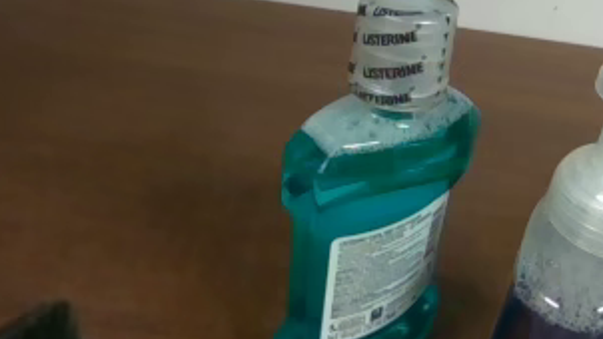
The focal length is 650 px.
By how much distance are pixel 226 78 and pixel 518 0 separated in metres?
0.282

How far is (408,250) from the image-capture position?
0.780ft

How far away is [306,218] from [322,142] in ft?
0.091

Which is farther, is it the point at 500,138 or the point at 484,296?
the point at 500,138

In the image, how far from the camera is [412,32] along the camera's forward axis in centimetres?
18.8

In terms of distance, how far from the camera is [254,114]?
1.506ft

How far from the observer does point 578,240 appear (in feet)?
0.625

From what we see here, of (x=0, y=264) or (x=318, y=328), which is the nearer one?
(x=318, y=328)

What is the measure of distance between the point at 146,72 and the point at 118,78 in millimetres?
21

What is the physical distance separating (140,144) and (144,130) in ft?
0.051

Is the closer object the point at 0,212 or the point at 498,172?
the point at 0,212

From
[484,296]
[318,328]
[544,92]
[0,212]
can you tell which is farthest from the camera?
[544,92]

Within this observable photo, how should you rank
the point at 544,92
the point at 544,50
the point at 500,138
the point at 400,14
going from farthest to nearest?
the point at 544,50, the point at 544,92, the point at 500,138, the point at 400,14

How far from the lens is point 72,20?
559mm

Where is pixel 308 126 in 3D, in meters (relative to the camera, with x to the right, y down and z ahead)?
(0.003, -0.014, 0.208)

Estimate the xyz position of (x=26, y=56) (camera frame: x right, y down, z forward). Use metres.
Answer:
(-0.200, -0.085, 0.507)

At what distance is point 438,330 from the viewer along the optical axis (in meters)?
0.312

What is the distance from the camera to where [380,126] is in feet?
0.671

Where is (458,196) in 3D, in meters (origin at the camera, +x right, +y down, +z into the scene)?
(0.097, 0.017, 0.394)

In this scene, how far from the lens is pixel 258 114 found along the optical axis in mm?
460

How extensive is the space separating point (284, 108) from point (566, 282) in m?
0.296

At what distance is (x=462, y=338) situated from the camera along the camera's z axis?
309 millimetres
